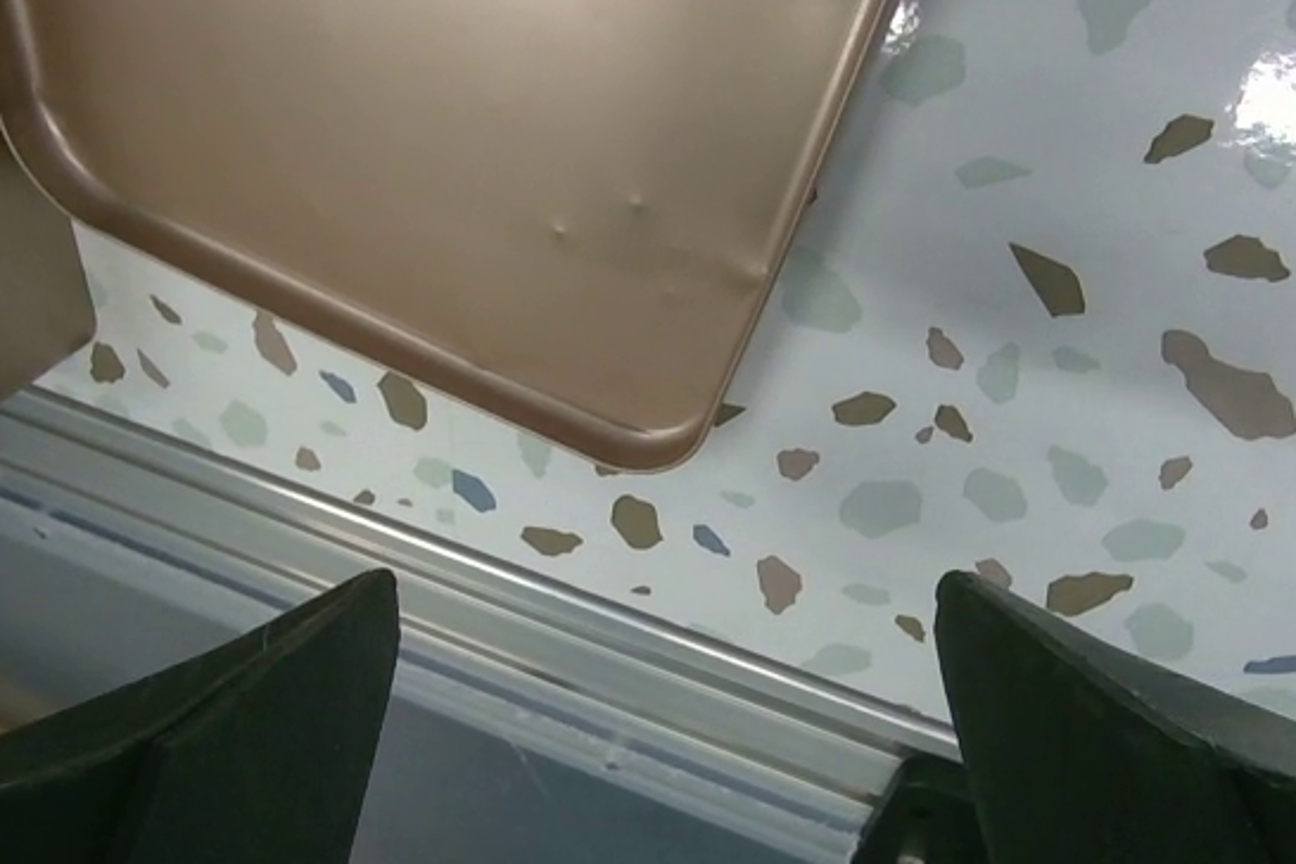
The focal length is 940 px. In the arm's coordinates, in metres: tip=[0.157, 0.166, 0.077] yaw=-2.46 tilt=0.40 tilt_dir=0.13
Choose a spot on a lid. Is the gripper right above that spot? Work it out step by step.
Lid: at (494, 138)
Where the gripper would land: (783, 366)
Gap right in the image: about -0.063 m
Gap up in the image: about 0.043 m
Image right, in the arm's axes = (cos(yaw), sin(yaw)) = (cos(-2.46), sin(-2.46)) = (-0.777, -0.630)
Image up, in the arm's axes = (-sin(yaw), cos(yaw)) = (0.630, -0.777)
Move = gap right * image right + gap up * image up = -0.063 * (-0.777, -0.630) + 0.043 * (0.630, -0.777) = (0.076, 0.006) m
New position = tip + move = (0.157, 0.166) + (0.076, 0.006) = (0.233, 0.172) m
Distance to move = sqrt(0.076^2 + 0.006^2) = 0.076 m
Lined up (within 0.02 m)? 0.076 >= 0.02, so no
